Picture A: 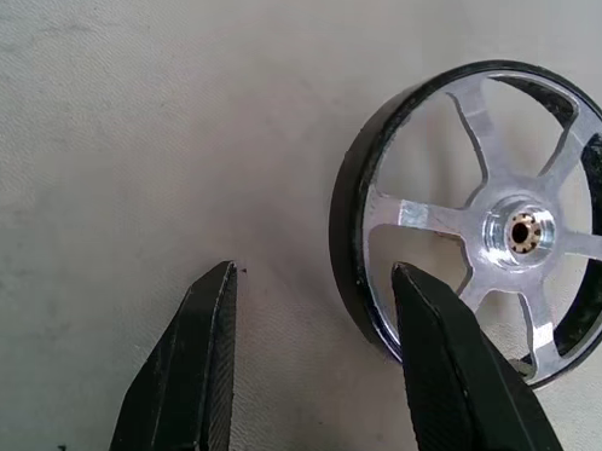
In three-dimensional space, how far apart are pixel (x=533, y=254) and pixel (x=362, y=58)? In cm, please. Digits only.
6.6
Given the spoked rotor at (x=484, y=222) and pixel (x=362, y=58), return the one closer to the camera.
spoked rotor at (x=484, y=222)
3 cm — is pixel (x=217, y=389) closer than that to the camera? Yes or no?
No
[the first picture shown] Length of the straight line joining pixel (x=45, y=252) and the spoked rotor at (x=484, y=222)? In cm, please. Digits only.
9.2
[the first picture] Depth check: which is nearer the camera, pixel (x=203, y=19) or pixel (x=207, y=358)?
pixel (x=207, y=358)
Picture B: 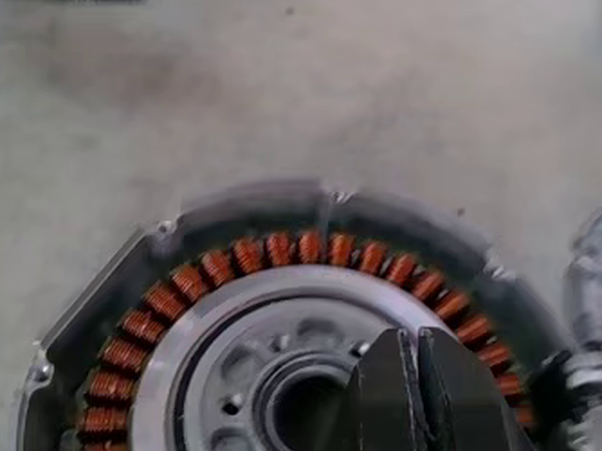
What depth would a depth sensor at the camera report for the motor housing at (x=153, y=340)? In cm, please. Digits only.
12.3
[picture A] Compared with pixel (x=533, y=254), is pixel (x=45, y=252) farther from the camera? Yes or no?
No
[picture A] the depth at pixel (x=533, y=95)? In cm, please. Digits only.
11.6
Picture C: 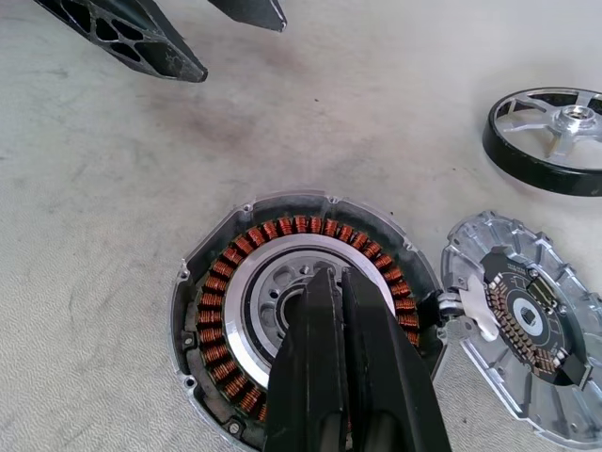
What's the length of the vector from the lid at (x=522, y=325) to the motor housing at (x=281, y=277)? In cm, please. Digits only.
9.5
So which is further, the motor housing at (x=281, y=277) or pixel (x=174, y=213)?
pixel (x=174, y=213)
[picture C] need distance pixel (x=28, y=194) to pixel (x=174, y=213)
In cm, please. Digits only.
6.7
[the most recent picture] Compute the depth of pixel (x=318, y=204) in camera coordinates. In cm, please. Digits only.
14.9
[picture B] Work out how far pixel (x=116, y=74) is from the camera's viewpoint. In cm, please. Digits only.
19.4
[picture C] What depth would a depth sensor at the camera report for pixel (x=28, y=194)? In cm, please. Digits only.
16.6
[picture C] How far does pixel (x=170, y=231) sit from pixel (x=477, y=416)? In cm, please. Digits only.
14.3
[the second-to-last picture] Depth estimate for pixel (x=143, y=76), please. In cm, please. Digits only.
19.4
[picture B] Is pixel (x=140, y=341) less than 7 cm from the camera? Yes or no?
No
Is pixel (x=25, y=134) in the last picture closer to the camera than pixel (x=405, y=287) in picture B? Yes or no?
No
